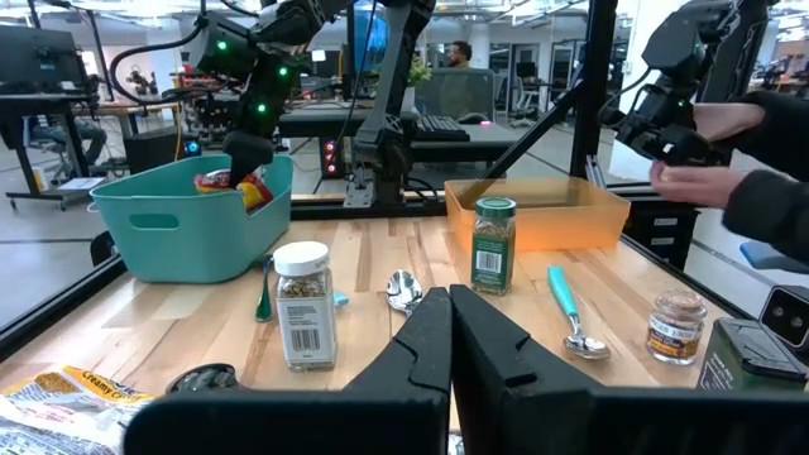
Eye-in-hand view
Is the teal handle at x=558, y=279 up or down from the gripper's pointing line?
down

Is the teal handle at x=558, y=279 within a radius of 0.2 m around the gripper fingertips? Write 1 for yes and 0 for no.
0

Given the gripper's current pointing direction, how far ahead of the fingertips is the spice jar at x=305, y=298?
around 0.199 m

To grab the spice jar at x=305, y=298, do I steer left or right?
left

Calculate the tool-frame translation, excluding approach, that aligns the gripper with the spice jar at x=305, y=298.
0.095 m to the left, then 0.111 m down

